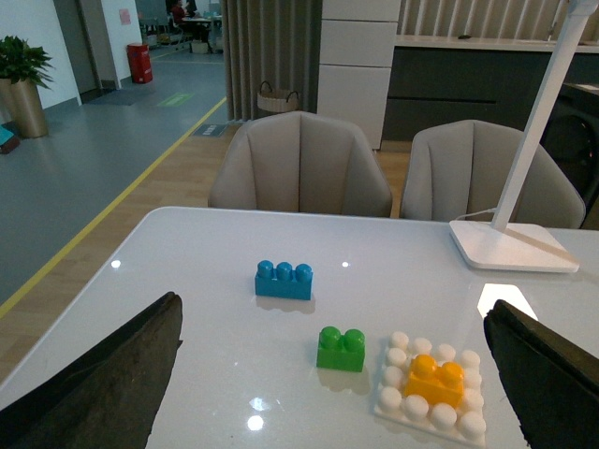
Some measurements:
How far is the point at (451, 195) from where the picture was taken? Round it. around 0.99 m
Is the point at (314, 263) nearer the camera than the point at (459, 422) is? no
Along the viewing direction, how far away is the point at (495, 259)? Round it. around 0.73 m
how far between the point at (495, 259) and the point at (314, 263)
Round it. around 0.36 m
